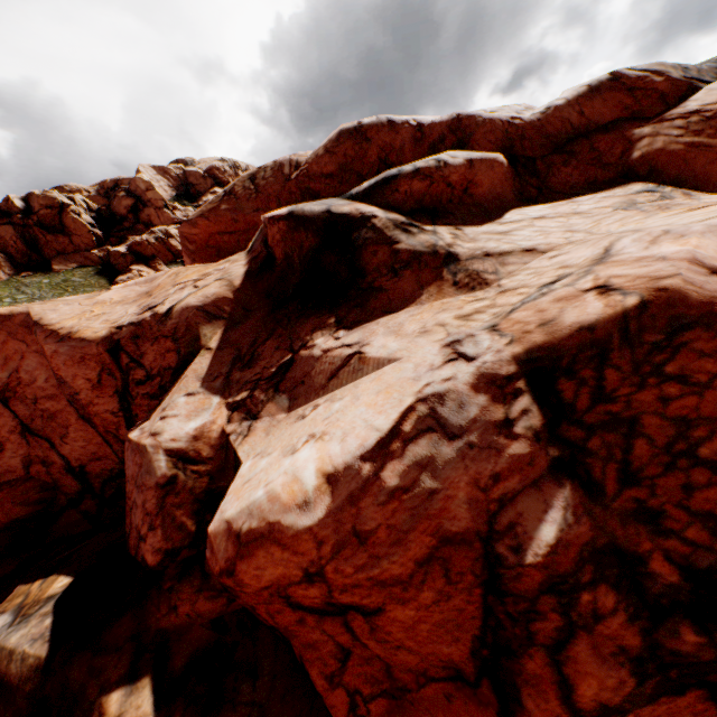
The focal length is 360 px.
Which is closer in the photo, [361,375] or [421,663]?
[421,663]

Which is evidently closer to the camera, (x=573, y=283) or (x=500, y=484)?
(x=500, y=484)

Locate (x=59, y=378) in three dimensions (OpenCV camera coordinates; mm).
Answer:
(-12707, 834, 15258)

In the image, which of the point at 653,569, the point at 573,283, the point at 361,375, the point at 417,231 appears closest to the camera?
the point at 653,569

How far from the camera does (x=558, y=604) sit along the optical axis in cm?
531

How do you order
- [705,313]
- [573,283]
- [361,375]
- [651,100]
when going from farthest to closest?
[651,100], [361,375], [573,283], [705,313]

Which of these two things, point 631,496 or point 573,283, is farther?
point 573,283

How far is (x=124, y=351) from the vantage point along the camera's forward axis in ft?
48.3

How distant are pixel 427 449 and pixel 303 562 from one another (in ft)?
9.26

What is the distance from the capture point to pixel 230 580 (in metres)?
6.31

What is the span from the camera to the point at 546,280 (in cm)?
871

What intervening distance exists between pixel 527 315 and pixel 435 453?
12.8ft

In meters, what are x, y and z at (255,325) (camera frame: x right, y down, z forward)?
(-4.02, -1.30, 14.06)

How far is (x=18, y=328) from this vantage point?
16625 mm

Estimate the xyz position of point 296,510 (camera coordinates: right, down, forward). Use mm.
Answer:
(-1042, 2544, 6008)

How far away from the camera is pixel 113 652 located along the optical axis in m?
8.62

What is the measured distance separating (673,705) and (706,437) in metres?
3.90

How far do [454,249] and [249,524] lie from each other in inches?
394

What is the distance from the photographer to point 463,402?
262 inches

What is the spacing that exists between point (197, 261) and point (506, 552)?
86.9ft

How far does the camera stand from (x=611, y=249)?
8383 mm

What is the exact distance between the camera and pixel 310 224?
46.5 feet

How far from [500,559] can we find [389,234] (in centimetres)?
1069
